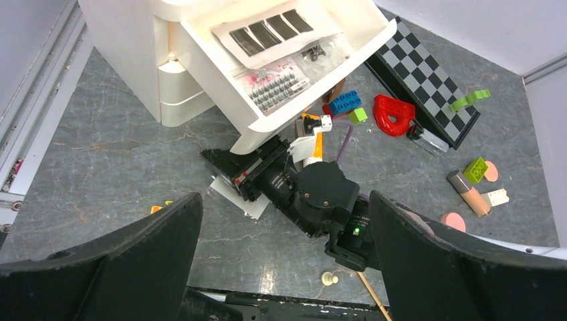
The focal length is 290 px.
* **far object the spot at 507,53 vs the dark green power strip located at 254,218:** no dark green power strip in view
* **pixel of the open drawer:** 304,95
